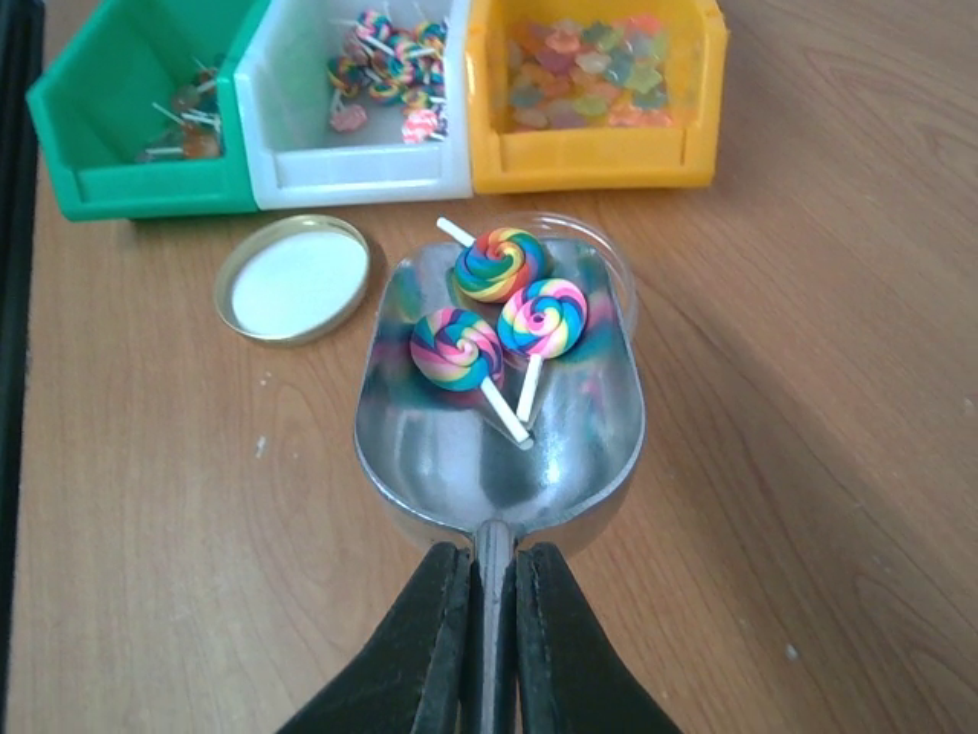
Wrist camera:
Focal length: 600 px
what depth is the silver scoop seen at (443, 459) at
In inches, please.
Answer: About 5.1 inches from the camera.
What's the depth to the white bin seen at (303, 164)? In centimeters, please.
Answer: Approximately 32.0 centimeters.
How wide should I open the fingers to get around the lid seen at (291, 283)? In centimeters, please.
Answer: 8.6 centimeters, roughly.
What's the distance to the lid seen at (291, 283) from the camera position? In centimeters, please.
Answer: The depth is 32.8 centimeters.
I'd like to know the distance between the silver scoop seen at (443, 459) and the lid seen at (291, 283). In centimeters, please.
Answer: I'd say 23.0 centimeters.
